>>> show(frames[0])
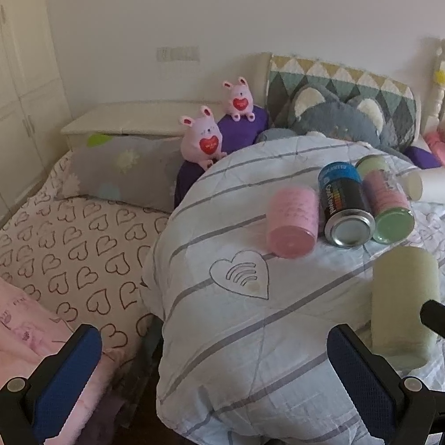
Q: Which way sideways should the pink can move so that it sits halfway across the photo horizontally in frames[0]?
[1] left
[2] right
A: [1] left
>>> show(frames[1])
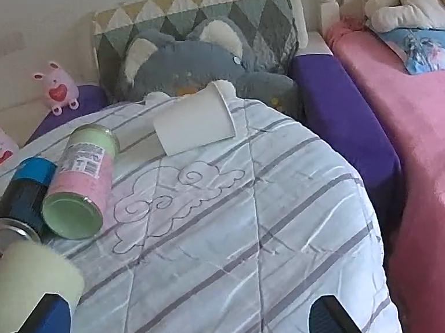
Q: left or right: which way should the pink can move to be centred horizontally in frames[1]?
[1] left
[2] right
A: [2] right
